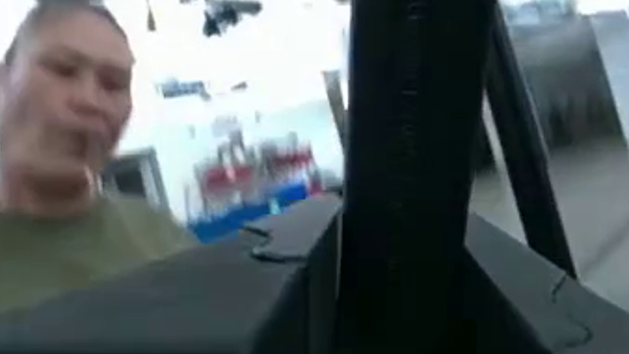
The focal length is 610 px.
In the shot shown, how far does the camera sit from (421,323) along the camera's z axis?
0.089 metres

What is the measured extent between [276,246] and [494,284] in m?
0.027

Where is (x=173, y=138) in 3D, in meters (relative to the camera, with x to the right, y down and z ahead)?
(-1.007, -0.281, 4.360)

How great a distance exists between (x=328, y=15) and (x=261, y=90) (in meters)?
0.812

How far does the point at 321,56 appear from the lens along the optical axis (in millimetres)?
4686

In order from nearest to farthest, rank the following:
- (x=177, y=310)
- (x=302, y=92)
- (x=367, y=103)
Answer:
(x=177, y=310) < (x=367, y=103) < (x=302, y=92)

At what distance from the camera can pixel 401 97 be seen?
0.080m

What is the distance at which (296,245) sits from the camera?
0.078 metres

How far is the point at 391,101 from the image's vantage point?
8.0 centimetres

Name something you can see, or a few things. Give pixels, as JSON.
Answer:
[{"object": "person", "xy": [51, 211]}]

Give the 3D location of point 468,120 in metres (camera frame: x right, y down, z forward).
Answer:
(0.021, -0.008, 0.080)

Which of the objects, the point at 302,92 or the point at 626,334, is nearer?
the point at 626,334

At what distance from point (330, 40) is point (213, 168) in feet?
4.445

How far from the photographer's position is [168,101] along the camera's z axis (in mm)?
4324

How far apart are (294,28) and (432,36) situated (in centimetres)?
464.6

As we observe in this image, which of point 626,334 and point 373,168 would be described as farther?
point 373,168

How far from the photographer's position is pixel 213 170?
14.576 feet

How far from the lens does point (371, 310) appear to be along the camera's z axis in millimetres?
89
